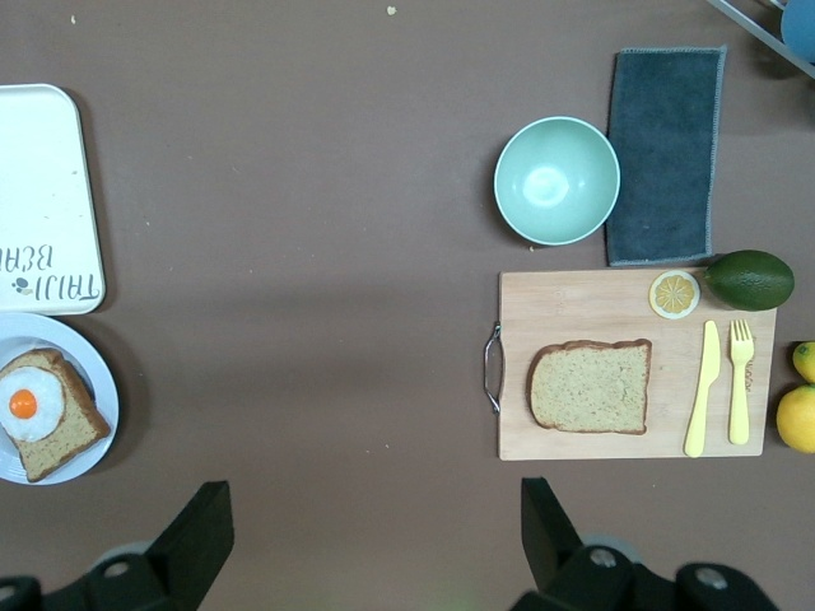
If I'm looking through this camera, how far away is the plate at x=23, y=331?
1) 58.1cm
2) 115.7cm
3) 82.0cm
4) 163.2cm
1
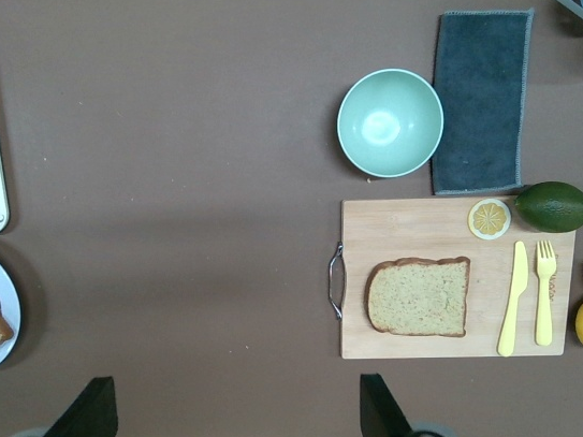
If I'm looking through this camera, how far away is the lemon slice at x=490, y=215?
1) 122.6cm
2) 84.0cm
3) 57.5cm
3
